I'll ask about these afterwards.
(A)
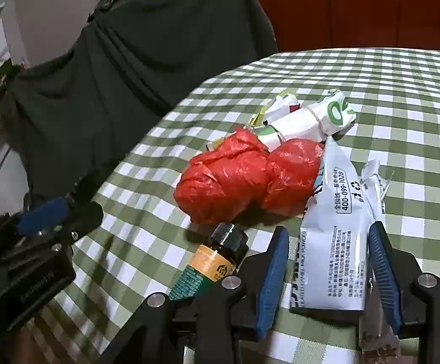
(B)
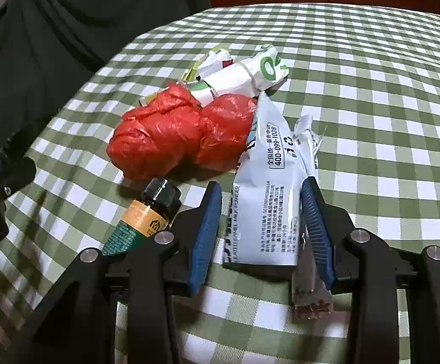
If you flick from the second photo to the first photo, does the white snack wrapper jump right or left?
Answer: Right
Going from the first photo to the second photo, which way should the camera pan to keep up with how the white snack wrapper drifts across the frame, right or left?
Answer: Left
